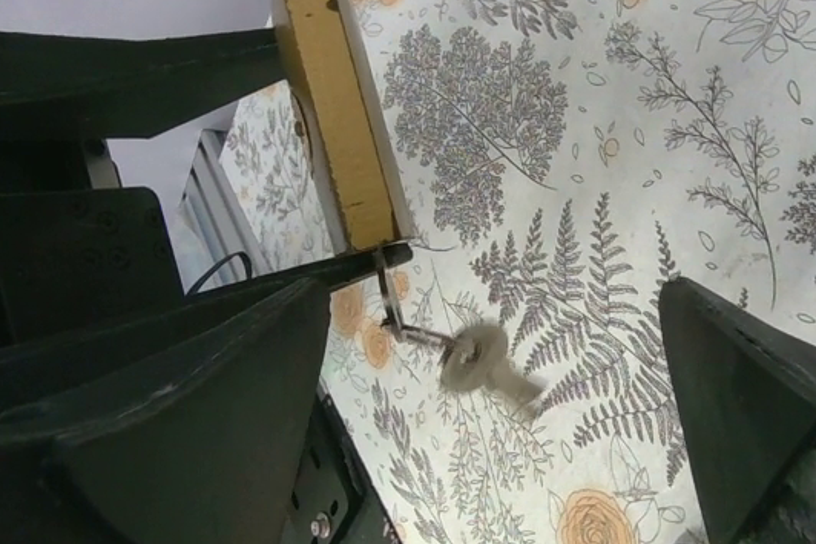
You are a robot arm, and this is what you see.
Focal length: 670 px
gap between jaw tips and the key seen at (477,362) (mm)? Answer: 185 millimetres.
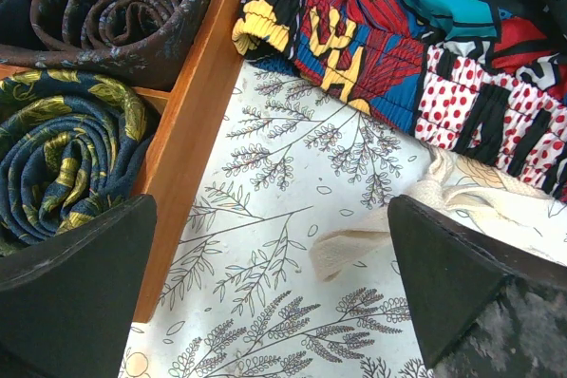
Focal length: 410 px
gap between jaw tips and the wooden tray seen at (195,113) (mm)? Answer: 62 millimetres.
